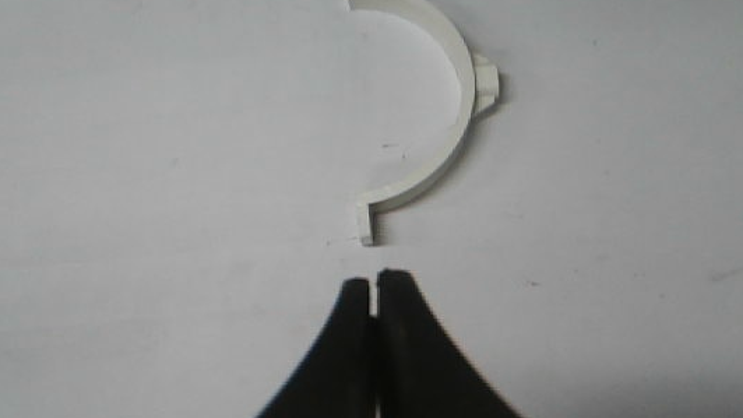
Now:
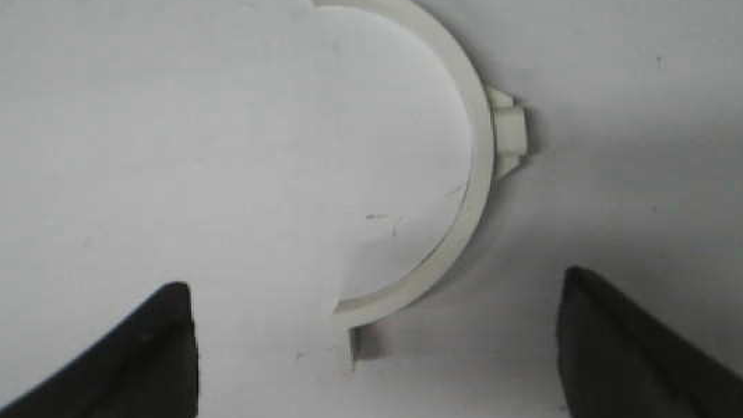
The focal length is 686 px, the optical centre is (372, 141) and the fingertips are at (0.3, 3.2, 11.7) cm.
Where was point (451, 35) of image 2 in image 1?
[446, 16]
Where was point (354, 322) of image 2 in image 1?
[370, 199]
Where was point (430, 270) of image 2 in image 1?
[427, 168]
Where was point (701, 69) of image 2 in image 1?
[627, 50]
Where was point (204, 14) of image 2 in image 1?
[272, 16]
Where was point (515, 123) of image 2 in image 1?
[490, 71]
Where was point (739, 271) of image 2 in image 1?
[665, 183]
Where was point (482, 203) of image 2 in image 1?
[465, 126]
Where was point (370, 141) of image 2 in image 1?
[386, 96]
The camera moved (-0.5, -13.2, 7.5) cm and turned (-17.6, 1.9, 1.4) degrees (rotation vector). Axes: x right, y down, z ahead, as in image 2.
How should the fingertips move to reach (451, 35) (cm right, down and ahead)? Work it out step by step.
Same point in image 1: (446, 16)
Lens distortion: small
Corrected for the turn = (446, 16) rotated by (17.6, -1.9, -1.4) degrees = (424, -224)
Disparity in y = -224 − 35 = -259 px
Pixels from centre = -224 − 141 = -365 px
Depth = (focal length × move down − pixels from centre × move ahead) ÷ disparity = (686 × (-13.2) − (-365) × 7.5) ÷ (-259) = (-9055.2 − (-2737.5)) ÷ (-259) = -6317.7 ÷ (-259) = 24.4 cm
Right of the camera = (x − centre x) × depth ÷ focal length = (451 − 372) × 24.4 ÷ 686 = 2.8 cm
Down from the camera = (y − centre y) × depth ÷ focal length = (35 − 141) × 24.4 ÷ 686 = -3.8 cm
From the fingertips = (right, down, depth) − fingertips = (2.8, -3.8, 24.4) − (0.3, 3.2, 11.7) = (2.5, -7.0, 12.7) cm
Is that point where the fingertips would close? no
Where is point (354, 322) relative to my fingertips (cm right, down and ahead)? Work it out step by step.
Same point in image 1: (370, 199)
Lens distortion: small
Corrected for the turn = (370, 199) rotated by (17.6, -1.9, -1.4) degrees = (346, -14)
Disparity in y = -14 − 322 = -336 px
Pixels from centre = -14 − 141 = -155 px
Depth = (focal length × move down − pixels from centre × move ahead) ÷ disparity = (686 × (-13.2) − (-155) × 7.5) ÷ (-336) = (-9055.2 − (-1162.5)) ÷ (-336) = -7892.7 ÷ (-336) = 23.5 cm
Right of the camera = (x − centre x) × depth ÷ focal length = (354 − 372) × 23.5 ÷ 686 = -0.6 cm
Down from the camera = (y − centre y) × depth ÷ focal length = (322 − 141) × 23.5 ÷ 686 = 6.2 cm
From the fingertips = (right, down, depth) − fingertips = (-0.6, 6.2, 23.5) − (0.3, 3.2, 11.7) = (-0.9, 3.0, 11.8) cm
Is that point where the fingertips would close? no
